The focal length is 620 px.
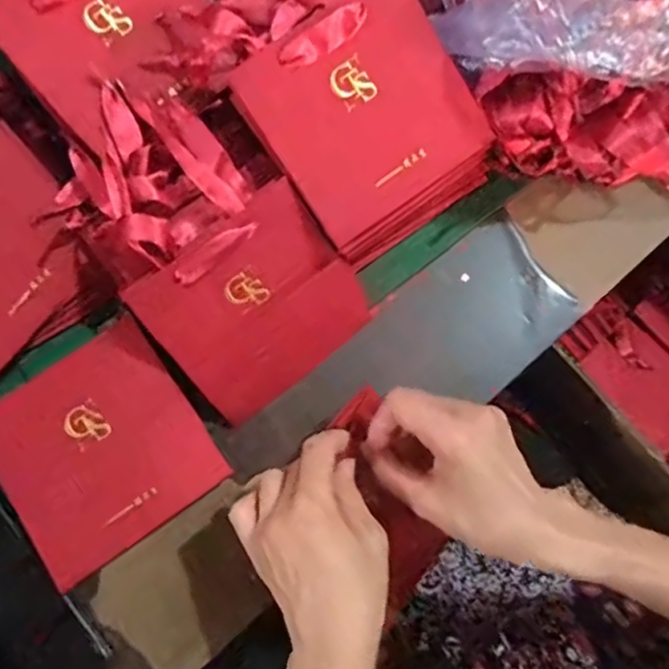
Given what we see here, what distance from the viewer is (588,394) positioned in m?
0.58

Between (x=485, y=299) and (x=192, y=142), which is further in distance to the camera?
(x=485, y=299)

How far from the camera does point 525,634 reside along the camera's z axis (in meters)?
0.47

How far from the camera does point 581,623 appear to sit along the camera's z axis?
47.2 cm

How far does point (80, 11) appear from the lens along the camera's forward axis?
0.42m

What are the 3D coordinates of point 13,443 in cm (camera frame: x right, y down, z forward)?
(-22.7, 7.6, 43.0)

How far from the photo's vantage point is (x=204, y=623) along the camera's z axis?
1.504 feet

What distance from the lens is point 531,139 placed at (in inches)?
17.82

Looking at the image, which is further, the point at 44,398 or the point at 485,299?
the point at 485,299

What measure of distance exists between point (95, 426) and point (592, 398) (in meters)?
0.43

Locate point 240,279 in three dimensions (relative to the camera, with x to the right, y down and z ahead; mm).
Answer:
(-67, -39, 435)

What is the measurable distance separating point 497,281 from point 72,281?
33.9 cm

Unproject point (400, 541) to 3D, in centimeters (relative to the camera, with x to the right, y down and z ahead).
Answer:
(4.8, 15.1, 46.4)

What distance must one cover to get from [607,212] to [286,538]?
375mm

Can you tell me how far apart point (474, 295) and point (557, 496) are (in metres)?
0.18

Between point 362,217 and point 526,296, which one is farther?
point 526,296

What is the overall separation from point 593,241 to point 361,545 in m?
0.32

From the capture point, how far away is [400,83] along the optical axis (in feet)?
1.39

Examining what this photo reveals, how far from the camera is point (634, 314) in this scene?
0.84m

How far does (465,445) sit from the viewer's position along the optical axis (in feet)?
1.21

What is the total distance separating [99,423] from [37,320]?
0.324 ft
